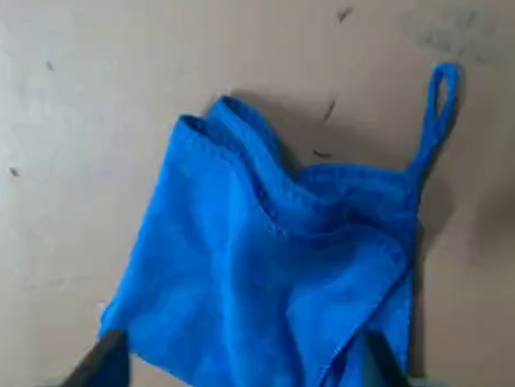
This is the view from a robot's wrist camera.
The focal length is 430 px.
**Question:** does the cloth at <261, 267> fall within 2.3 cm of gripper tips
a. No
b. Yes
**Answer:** a

